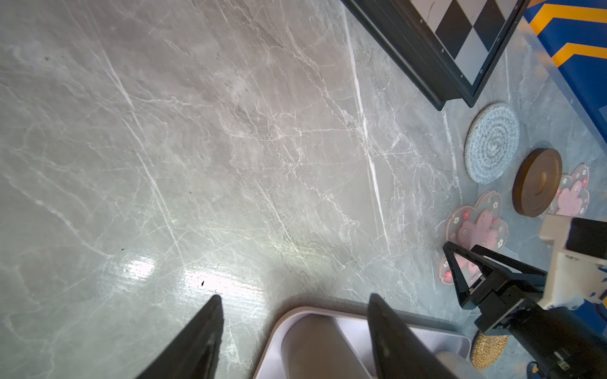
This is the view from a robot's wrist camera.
What is the depth value of the surface at column 125, row 123? Answer in cm. ~16.2 cm
Along the viewing direction, how far away is the rattan coaster seen at column 489, row 349? Answer in cm. ~41.2 cm
Camera-to-surface at column 223, row 74 range? Answer in cm. ~17.8 cm
What's the front-to-back distance from the surface at column 231, row 40 to the surface at column 432, row 98, relative to the camera? Answer in cm. ~7.7 cm
Which of the two, the surface at column 119, row 79 or the surface at column 120, row 295, is further from the camera? The surface at column 120, row 295
The surface at column 379, row 86 is how far from the camera? Answer in cm. ~22.8 cm
Length of the straight line joining the rattan coaster seen at column 489, row 349 and the surface at column 125, row 123? Answer in cm. ~65.9 cm
